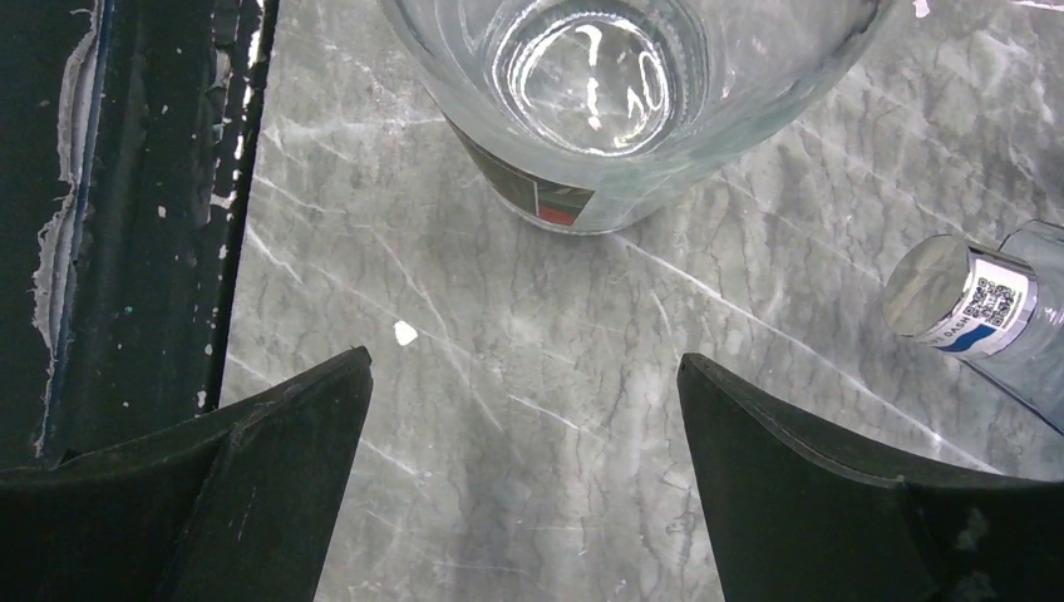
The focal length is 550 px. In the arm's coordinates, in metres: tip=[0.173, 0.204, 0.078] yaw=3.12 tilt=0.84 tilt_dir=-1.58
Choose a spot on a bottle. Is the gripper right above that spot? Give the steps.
Bottle: pixel (973, 297)
Spot straight below the gripper: (530, 339)
Error right in the image ~ 0.126 m
Error up in the image ~ 0.019 m
Image right, in the arm's axes = (cos(yaw), sin(yaw)) = (cos(3.12), sin(3.12)) = (-1.000, 0.022)
Image up, in the arm's axes = (-sin(yaw), cos(yaw)) = (-0.022, -1.000)
Move = error right * image right + error up * image up = 0.126 * (-1.000, 0.022) + 0.019 * (-0.022, -1.000) = (-0.126, -0.016) m
Target = tip + move = (0.173, 0.204) + (-0.126, -0.016) = (0.047, 0.188) m
Distance to move = sqrt((-0.126)**2 + (-0.016)**2) = 0.127 m
Lined up (within 0.02 m)? 0.127 >= 0.02, so no
